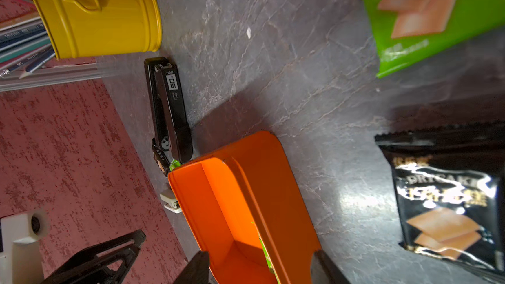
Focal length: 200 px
From the camera's view, the hand is located, with respect to the black packet at (447, 162), on the left.
The correct sideways move for the gripper to line up with the green packet at (482, 10) is to the right.
